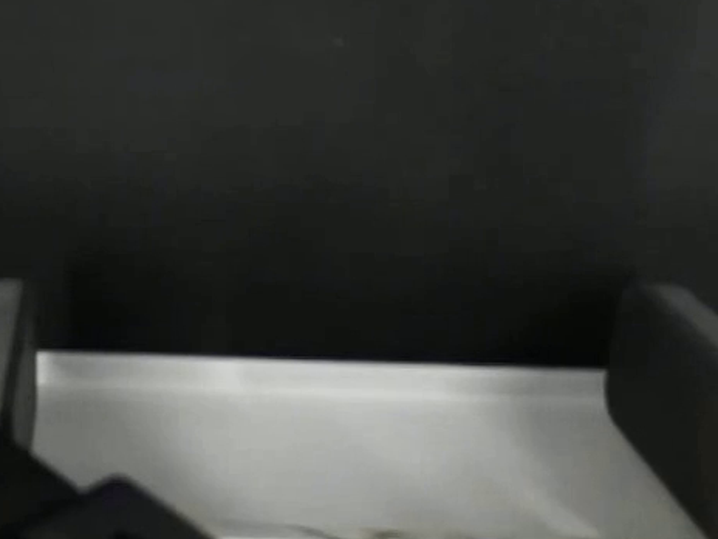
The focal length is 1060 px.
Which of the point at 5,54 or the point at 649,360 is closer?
the point at 5,54

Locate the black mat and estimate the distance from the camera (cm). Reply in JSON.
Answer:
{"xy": [129, 34], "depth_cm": 14.0}

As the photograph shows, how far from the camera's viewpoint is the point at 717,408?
0.475ft

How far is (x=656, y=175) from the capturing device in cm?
16.1

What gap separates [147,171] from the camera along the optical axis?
0.15m

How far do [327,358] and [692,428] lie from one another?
0.05 m

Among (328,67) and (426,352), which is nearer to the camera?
(328,67)

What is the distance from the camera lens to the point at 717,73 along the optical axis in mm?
154

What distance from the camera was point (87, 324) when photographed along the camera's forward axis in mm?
163

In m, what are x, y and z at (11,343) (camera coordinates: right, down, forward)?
(-0.045, 0.010, 0.132)

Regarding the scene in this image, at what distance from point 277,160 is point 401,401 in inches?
1.69

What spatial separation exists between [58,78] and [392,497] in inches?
2.96

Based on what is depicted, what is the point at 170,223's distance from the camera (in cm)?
15.5

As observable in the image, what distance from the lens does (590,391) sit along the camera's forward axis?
0.578 ft

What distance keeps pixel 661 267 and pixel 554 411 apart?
26mm

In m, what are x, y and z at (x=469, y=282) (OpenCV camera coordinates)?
(0.016, 0.002, 0.167)

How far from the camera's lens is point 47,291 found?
0.521ft
